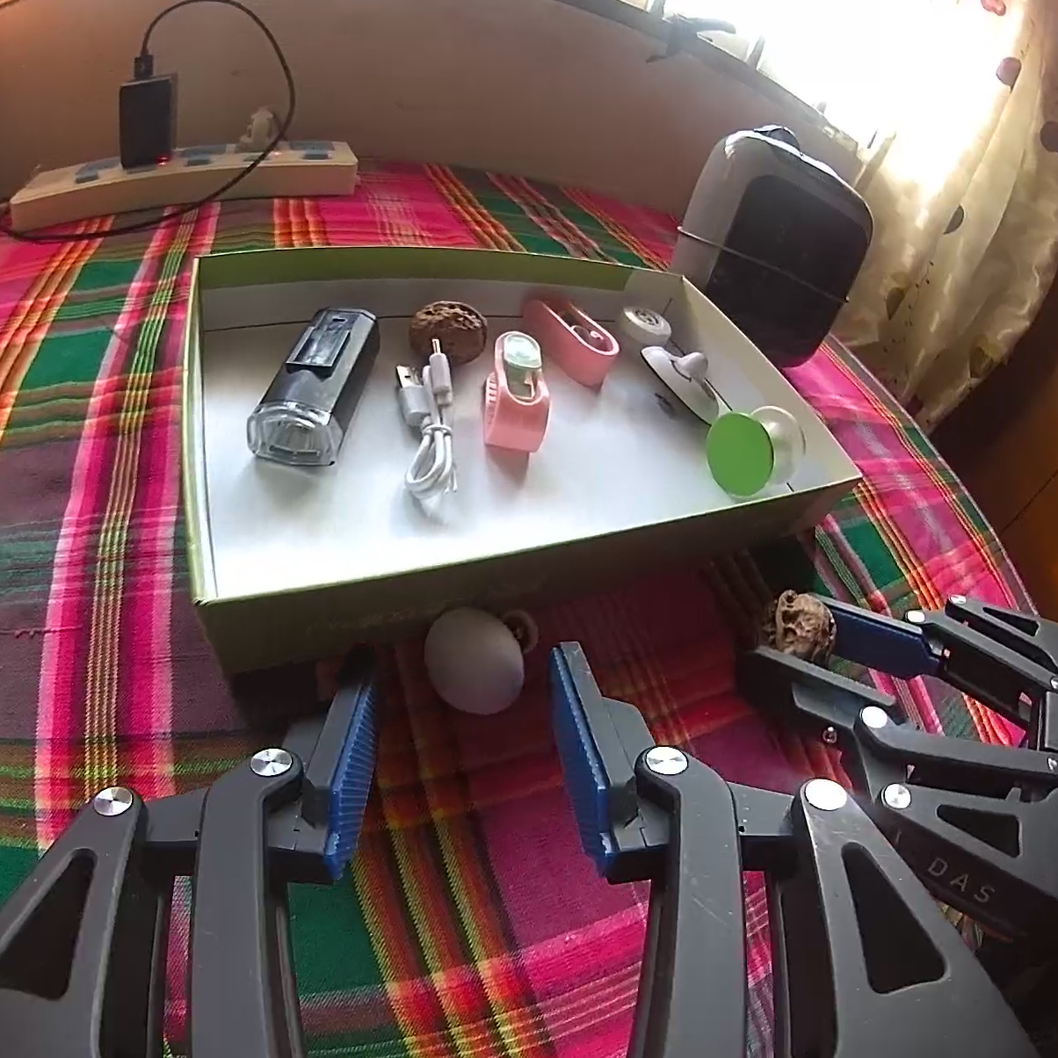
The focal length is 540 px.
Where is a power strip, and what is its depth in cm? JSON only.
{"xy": [87, 190], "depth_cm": 24.2}
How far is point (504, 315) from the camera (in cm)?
23.9
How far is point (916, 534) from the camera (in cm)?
23.6
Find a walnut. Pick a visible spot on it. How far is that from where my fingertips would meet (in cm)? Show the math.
Where the fingertips would meet: at (465, 660), depth ≈ 13.1 cm
Walnut: at (458, 325), depth ≈ 19.0 cm
Ahead = object depth - fingertip depth = 19.0 - 13.1 = 5.9 cm
Right of the fingertips ≈ -0.3 cm
Down from the fingertips ≈ -10.6 cm
Total distance = √(ahead² + right² + down²) = √(5.9² + (-0.3)² + (-10.6)²) = 12.1 cm
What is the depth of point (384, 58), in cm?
33.0
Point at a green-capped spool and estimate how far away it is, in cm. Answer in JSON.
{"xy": [736, 444], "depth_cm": 19.3}
